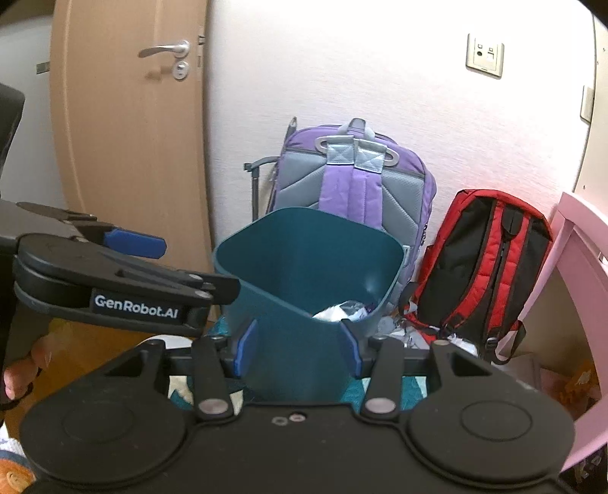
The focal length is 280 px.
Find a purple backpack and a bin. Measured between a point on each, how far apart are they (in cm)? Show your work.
Purple backpack: pixel (351, 172), depth ≈ 46.8 cm
Bin: pixel (298, 261), depth ≈ 51.5 cm
Difference in the image plane ≈ 17.9 cm
Depth difference = 51.5 − 46.8 = 4.7 cm
Total distance = √(difference in the image plane² + depth difference²) = √(17.9² + 4.7²) = 18.5 cm
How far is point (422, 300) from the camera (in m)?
0.59
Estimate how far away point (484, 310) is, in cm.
51.7
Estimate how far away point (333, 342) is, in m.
0.28
